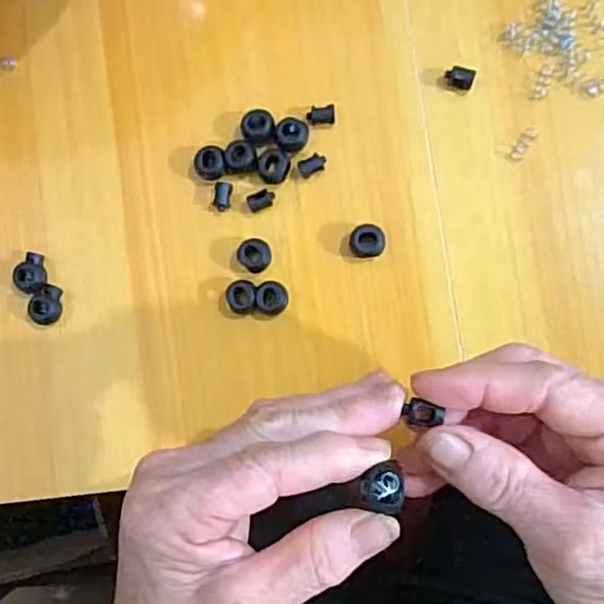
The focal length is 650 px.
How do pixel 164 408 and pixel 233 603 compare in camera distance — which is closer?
pixel 233 603

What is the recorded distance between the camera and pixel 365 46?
1.164 ft

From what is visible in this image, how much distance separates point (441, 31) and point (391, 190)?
0.288 ft

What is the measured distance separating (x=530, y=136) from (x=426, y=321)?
0.10m

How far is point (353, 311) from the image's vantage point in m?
0.34

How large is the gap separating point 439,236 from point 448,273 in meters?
0.02

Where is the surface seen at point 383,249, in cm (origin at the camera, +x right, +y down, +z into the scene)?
(4.1, -2.6, 33.2)

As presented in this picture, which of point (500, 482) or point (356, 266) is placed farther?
point (356, 266)

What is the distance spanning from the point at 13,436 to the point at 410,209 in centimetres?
24.8

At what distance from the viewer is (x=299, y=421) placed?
0.750ft

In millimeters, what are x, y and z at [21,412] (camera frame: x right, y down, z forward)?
(-156, 61, 351)

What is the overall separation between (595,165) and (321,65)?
0.15 m

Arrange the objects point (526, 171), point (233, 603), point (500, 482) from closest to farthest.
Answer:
point (233, 603)
point (500, 482)
point (526, 171)

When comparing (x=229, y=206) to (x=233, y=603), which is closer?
(x=233, y=603)

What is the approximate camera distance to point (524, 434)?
25.2 centimetres

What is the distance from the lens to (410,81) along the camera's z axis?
35.0 cm

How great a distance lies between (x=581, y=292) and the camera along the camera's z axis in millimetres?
329

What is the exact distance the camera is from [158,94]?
0.36 m

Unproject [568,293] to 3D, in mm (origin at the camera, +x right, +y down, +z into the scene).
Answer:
(131, -4, 330)

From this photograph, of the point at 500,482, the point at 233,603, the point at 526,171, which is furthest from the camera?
the point at 526,171

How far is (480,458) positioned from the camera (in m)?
0.22

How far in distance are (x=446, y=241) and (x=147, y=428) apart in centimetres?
18.4

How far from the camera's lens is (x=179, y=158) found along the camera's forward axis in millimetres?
358
